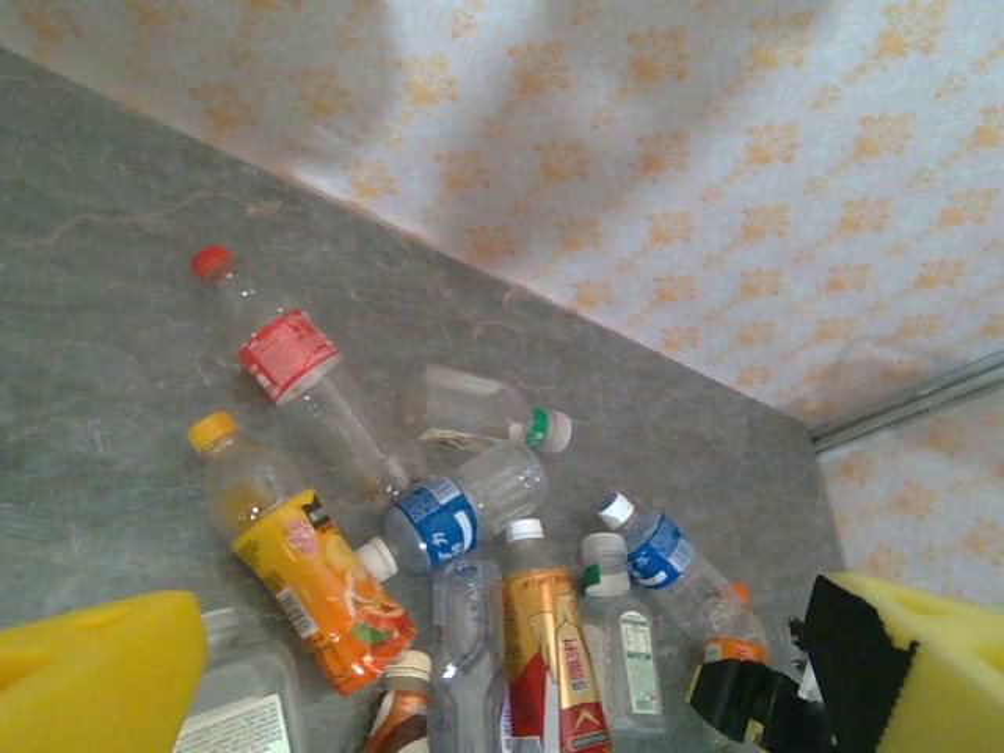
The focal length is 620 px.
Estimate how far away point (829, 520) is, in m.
0.86
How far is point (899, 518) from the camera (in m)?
0.84
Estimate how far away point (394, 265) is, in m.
0.63
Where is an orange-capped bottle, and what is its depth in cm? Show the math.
Position in the image: (276, 526)
Edges: (201, 421), (383, 669)
Span in the image = √((383 - 201)² + (669 - 421)²) = 308 px
Physical span ≈ 20.0 cm
Distance from the camera = focal length × physical span / span in the image = 620 × 20.0 / 308 = 40.3 cm
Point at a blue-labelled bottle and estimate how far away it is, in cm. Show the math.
Position in the image: (444, 516)
Edges: (433, 479), (470, 549)
Span in the image = √((470 - 433)² + (549 - 479)²) = 79 px
Physical span ≈ 6.1 cm
Distance from the camera = focal length × physical span / span in the image = 620 × 6.1 / 79 = 47.9 cm
